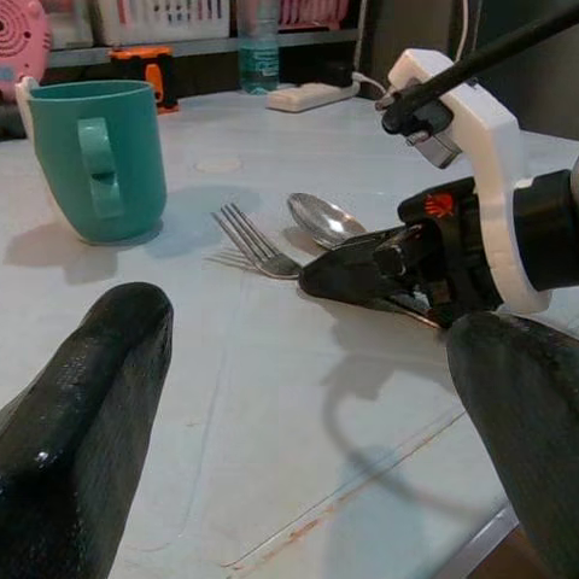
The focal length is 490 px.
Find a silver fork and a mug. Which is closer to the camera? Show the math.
Silver fork: pixel (256, 246), depth ≈ 32.7 cm
Mug: pixel (92, 132), depth ≈ 27.3 cm
Depths: 27.3 < 32.7
Answer: mug
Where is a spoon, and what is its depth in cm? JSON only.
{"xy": [328, 223], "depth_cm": 31.9}
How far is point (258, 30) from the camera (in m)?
0.805
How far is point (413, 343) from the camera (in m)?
0.237
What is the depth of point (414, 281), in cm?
23.1
